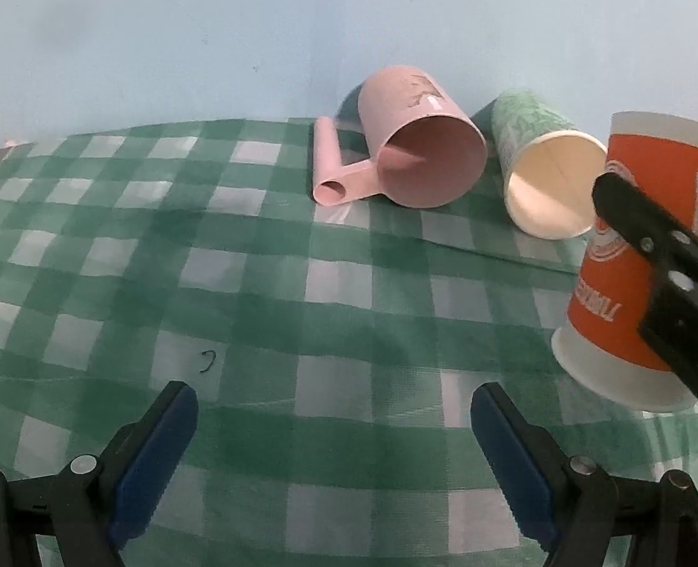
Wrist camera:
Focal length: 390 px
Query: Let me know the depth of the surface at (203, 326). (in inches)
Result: 7.1 inches.
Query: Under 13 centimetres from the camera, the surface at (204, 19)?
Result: No.
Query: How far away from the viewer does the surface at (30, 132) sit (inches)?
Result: 10.4 inches.
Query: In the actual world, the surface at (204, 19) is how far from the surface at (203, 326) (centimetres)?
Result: 23.0 centimetres.
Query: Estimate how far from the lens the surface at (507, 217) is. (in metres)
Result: 0.263 metres.
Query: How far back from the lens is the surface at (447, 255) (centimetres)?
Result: 23.1 centimetres.
